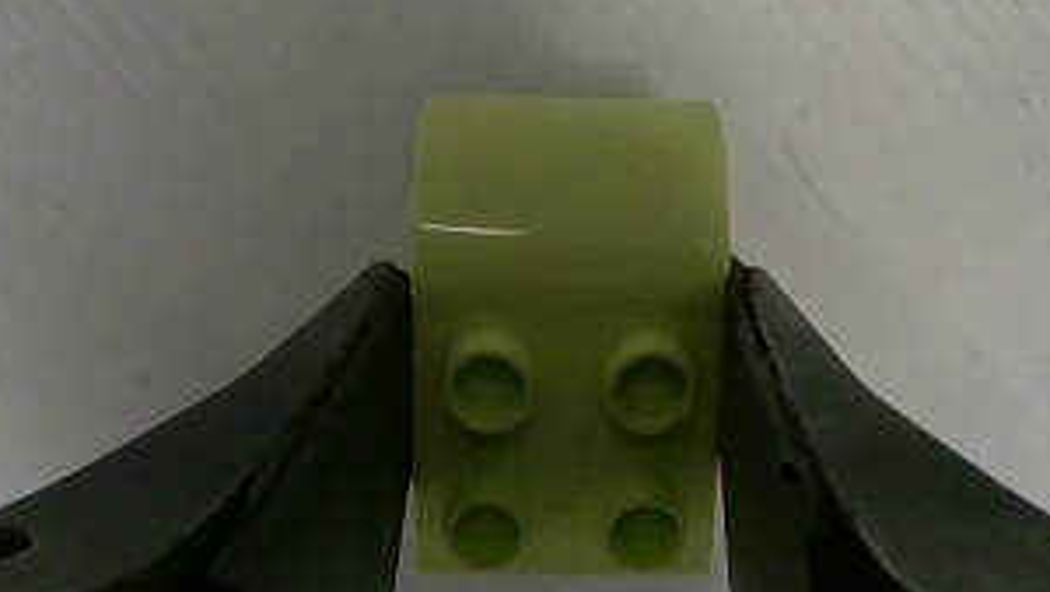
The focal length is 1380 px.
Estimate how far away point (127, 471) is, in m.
0.09
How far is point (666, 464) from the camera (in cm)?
13.9
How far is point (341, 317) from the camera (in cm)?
12.5
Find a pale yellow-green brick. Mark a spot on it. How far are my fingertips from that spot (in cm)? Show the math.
Where the fingertips would meet: at (569, 299), depth: about 14.9 cm
Pale yellow-green brick: at (568, 303), depth: about 13.5 cm
Forward = object depth - fingertip depth = 13.5 - 14.9 = -1.4 cm
Right of the fingertips: about 0.1 cm
Down from the fingertips: about -0.1 cm
Straight-line distance = sqrt(forward^2 + right^2 + down^2) = sqrt((-1.4)^2 + 0.1^2 + (-0.1)^2) = 1.4 cm
